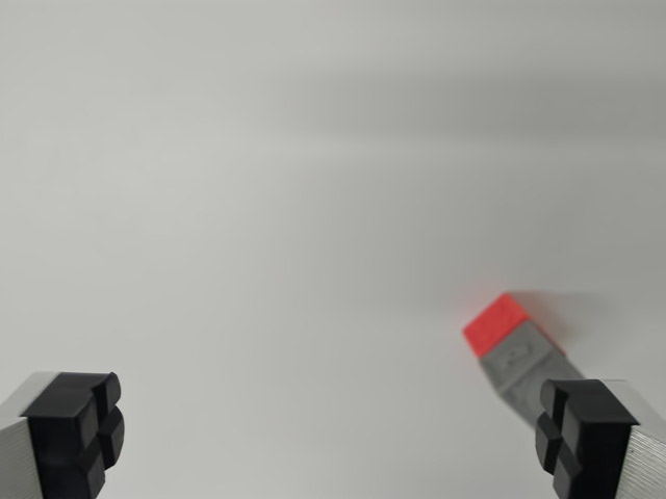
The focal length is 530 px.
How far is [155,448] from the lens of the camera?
1.682 ft

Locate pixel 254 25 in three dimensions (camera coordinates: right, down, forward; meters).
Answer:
(-0.069, -0.179, 0.420)

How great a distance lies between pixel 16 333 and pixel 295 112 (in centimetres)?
32.3

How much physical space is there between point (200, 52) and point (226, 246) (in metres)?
0.161

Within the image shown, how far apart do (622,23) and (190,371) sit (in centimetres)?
47.3

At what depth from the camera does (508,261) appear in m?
0.470

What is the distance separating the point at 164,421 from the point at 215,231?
195 millimetres

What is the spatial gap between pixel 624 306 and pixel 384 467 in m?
0.272

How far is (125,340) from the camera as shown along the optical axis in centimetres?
48.5

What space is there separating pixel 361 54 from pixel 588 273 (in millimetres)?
275

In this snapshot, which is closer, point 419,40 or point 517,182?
point 419,40

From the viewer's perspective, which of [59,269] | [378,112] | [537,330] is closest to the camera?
[537,330]

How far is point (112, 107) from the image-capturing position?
435 mm

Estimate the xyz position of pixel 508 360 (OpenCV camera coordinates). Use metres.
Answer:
(0.127, 0.083, 0.402)

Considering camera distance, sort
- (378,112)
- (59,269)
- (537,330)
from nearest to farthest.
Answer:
(537,330) < (378,112) < (59,269)

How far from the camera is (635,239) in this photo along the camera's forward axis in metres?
0.465

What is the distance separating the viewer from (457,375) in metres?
0.497

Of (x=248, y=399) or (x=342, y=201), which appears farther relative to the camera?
(x=248, y=399)

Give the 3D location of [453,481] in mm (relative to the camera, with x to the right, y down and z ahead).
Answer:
(111, 229, 525)

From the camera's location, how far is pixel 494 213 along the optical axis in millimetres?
459

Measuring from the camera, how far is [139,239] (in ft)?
1.516

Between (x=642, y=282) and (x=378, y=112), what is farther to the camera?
(x=642, y=282)

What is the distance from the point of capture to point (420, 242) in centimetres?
46.4
